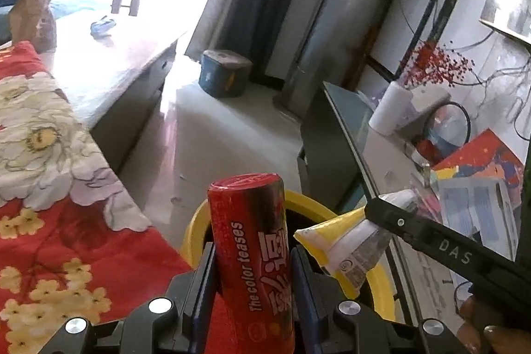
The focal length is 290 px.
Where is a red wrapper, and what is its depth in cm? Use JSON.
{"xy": [248, 205], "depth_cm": 9.8}
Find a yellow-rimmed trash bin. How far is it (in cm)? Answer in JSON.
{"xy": [304, 211], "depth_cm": 41.6}
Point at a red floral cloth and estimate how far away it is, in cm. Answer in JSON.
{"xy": [14, 228], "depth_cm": 17.0}
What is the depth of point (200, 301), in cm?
8.2
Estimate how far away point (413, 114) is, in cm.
99.9
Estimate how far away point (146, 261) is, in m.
0.20
